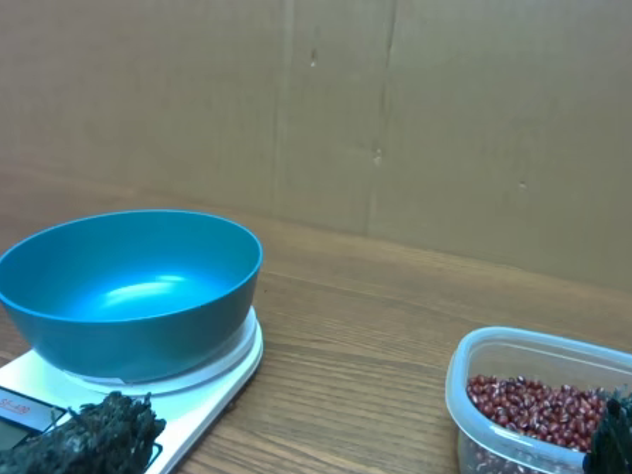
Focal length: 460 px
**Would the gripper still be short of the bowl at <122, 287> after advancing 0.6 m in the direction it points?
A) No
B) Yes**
A

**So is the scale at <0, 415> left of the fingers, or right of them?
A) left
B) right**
A

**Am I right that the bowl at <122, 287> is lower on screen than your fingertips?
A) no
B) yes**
A

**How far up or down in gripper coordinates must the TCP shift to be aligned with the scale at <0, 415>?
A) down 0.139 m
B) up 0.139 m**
A

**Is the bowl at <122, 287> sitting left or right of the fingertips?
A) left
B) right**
A

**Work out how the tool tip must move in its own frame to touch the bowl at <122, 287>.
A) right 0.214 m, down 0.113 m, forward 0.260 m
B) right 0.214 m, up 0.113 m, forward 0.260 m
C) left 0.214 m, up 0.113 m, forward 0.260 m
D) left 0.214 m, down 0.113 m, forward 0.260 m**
D

